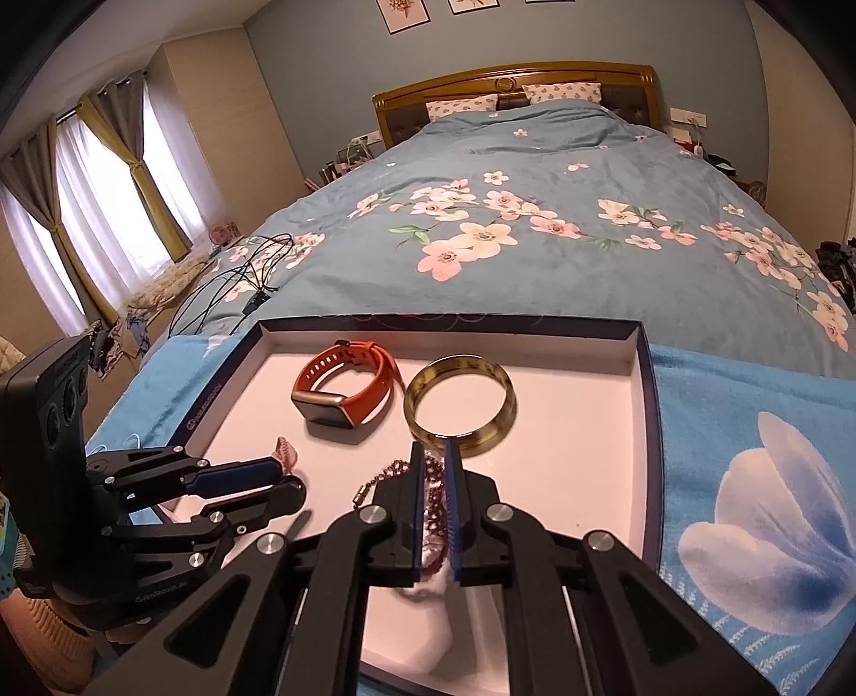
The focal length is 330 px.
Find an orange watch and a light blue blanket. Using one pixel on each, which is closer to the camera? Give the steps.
Orange watch: at (319, 407), depth ≈ 18.5 cm
Light blue blanket: at (563, 209), depth ≈ 55.1 cm
Comparison: 18.5 < 55.1
Closer to the camera: orange watch
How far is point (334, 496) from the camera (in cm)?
16.7
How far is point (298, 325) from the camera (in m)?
0.256
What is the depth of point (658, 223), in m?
0.460
